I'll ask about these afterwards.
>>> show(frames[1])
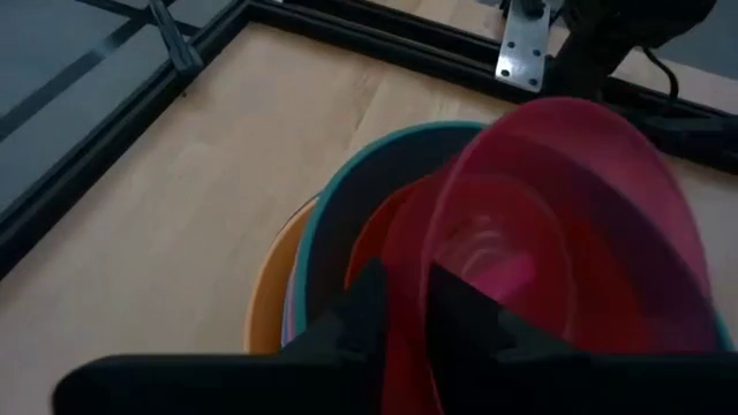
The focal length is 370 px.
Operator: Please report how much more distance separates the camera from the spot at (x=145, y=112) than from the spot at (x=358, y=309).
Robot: 0.254 metres, approximately.
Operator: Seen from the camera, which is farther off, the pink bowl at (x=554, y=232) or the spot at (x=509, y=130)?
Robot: The pink bowl at (x=554, y=232) is the farther one.
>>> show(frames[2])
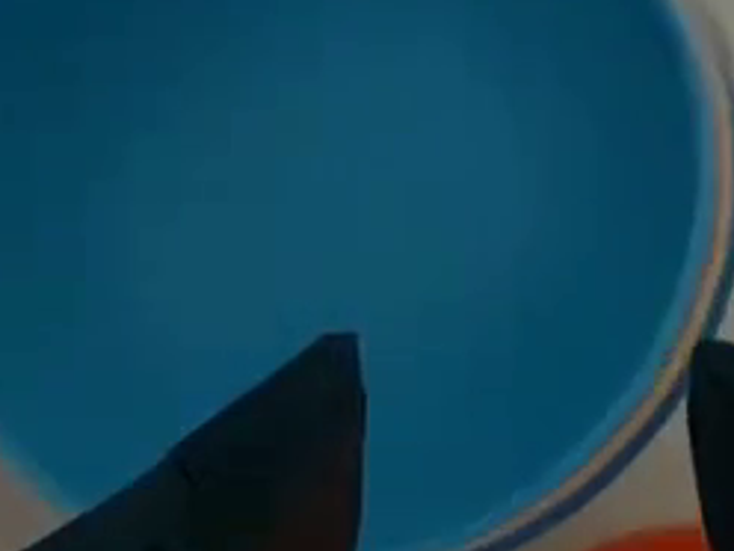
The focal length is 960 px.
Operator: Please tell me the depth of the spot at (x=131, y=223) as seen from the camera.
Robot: Close to 0.223 metres.
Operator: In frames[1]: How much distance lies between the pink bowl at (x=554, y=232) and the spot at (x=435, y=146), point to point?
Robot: Straight line: 0.060 metres.
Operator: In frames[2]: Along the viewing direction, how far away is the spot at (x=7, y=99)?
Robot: I'd say 0.206 metres.
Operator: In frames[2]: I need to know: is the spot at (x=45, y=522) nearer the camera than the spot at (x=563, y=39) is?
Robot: No.
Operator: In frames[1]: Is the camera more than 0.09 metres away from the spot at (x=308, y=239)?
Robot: Yes.
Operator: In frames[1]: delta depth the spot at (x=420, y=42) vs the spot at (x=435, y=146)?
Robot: Around 0.285 metres, I think.
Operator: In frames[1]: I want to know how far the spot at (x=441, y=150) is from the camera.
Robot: The depth is 0.161 metres.
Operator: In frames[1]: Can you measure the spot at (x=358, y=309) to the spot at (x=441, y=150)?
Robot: Close to 0.103 metres.
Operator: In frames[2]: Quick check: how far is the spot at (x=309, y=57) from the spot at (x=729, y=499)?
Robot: The distance is about 0.162 metres.
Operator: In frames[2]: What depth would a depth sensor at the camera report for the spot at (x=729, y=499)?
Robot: It's about 0.091 metres away.
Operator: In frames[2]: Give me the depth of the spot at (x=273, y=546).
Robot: The depth is 0.072 metres.
